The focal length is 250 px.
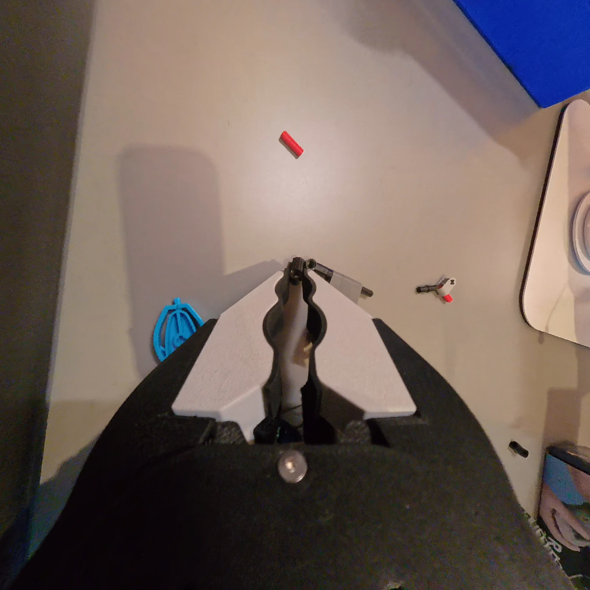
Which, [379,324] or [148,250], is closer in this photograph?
[379,324]

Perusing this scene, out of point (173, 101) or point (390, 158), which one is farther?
point (390, 158)

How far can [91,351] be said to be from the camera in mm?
124

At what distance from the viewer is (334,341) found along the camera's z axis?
84 mm

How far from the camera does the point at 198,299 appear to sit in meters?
0.140

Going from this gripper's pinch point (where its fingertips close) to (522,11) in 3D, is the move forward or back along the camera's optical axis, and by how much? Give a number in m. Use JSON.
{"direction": "forward", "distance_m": 0.023}

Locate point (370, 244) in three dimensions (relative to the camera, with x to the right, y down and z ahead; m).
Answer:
(0.053, -0.035, 0.175)

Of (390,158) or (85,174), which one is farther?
(390,158)

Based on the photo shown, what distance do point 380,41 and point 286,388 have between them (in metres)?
0.243

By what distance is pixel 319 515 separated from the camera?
43 mm

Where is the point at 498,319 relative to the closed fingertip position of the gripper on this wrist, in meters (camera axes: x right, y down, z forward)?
(0.181, 0.036, 0.068)

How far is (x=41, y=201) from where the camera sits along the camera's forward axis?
0.345 feet

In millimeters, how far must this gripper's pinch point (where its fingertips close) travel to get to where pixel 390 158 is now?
110

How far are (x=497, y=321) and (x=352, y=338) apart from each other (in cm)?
21.0

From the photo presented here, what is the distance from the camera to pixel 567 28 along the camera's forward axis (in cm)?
17.3

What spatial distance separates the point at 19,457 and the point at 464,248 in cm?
29.7

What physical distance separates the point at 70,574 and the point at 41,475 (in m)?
0.129

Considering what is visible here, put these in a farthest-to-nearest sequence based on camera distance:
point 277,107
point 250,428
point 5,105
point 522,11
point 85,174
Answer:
point 522,11
point 277,107
point 85,174
point 5,105
point 250,428

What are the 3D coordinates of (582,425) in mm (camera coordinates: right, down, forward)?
(314, 143, 270)

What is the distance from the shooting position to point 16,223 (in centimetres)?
10.0

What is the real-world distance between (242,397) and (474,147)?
0.257 meters

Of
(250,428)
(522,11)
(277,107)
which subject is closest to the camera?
(250,428)

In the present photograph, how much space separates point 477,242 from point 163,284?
0.240 m

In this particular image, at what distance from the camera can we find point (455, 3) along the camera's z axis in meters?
0.189

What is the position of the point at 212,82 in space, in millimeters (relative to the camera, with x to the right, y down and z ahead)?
(-45, -118, 137)

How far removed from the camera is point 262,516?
43 mm

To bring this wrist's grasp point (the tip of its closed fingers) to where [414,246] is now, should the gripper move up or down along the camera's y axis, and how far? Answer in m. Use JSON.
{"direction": "up", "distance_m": 0.022}
